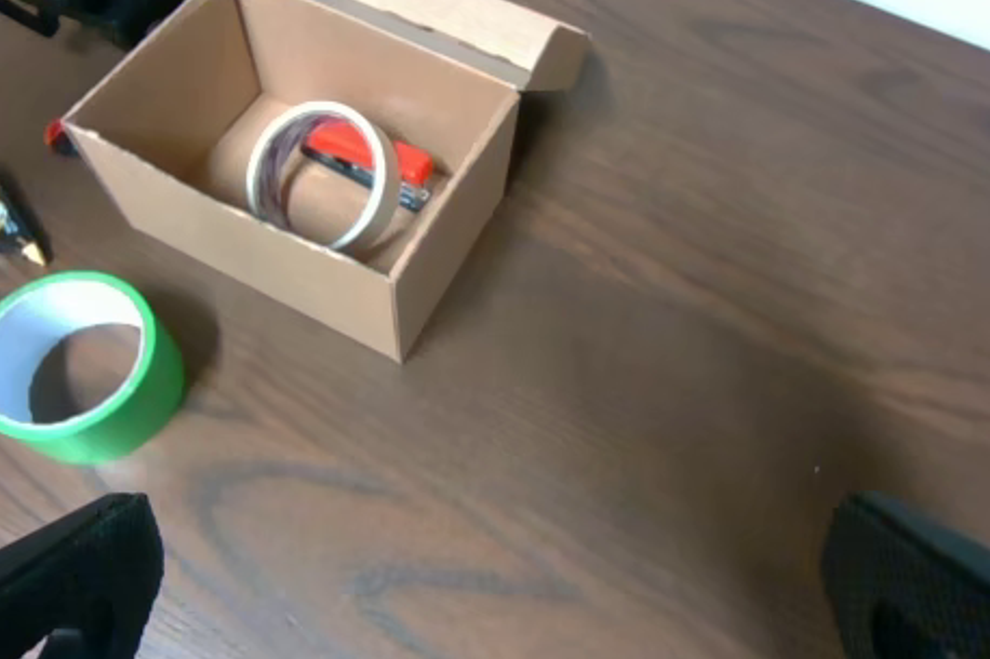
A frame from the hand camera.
### If the green tape roll near (72, 301) slid into the white tape roll near (385, 193), which way would the white tape roll near (385, 193) get knocked from the camera's view, left or right? Return JSON.
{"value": "right"}

### Going from the bottom of the image toward the top, which do you get to later: the green tape roll near (72, 301) or the white tape roll near (385, 193)? Return JSON.
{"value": "the white tape roll"}

### Which side of the green tape roll near (72, 301) would I tap, right or left as seen in the image, to move it farther from the white tape roll near (385, 193)? Return JSON.
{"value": "right"}

